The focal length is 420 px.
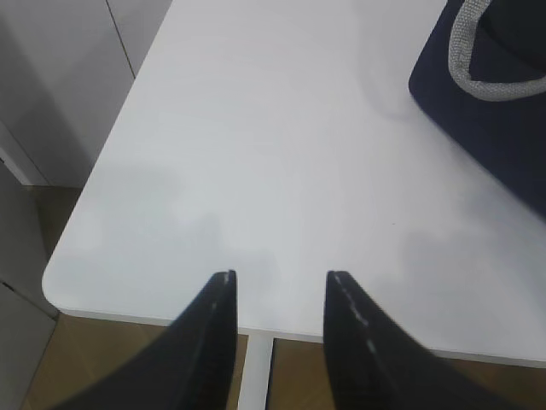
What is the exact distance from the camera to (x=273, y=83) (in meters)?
0.458

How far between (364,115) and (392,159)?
0.200 ft

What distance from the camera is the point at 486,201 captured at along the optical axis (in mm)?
362

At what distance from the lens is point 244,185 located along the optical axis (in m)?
0.377

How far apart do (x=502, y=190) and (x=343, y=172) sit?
13.7 centimetres

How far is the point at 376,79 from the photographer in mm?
458

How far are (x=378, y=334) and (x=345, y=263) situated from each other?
9.64 inches

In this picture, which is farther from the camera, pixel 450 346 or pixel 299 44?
pixel 299 44

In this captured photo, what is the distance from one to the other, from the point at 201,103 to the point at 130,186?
120 millimetres

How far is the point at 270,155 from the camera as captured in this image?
15.65 inches

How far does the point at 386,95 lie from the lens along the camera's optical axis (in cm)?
44.4

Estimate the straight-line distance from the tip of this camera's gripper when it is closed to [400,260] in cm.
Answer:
23.4

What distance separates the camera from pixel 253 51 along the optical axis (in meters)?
0.492

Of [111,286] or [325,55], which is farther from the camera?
[325,55]

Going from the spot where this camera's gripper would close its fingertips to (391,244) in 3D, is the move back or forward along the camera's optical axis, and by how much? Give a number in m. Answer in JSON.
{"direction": "forward", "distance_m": 0.219}

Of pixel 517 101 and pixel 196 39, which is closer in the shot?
pixel 517 101

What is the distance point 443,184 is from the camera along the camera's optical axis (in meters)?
0.373

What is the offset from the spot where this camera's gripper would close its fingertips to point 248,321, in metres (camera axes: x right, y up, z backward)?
(-0.020, -0.063, -0.185)

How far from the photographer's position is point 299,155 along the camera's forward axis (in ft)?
1.302

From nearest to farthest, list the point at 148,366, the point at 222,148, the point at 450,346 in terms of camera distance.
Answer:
1. the point at 148,366
2. the point at 450,346
3. the point at 222,148

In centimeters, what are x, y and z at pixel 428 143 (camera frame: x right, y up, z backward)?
(14.8, 4.5, -40.2)

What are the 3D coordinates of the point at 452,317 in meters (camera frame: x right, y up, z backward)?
(0.129, -0.091, -0.305)

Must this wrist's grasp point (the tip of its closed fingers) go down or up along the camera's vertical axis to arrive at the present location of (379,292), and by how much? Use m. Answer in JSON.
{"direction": "down", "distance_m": 0.044}

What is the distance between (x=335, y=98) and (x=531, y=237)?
22.0cm

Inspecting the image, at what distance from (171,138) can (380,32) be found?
0.937 feet

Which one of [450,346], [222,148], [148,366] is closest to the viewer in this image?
[148,366]

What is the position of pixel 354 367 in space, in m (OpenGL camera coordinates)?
(0.020, -0.043, -0.103)
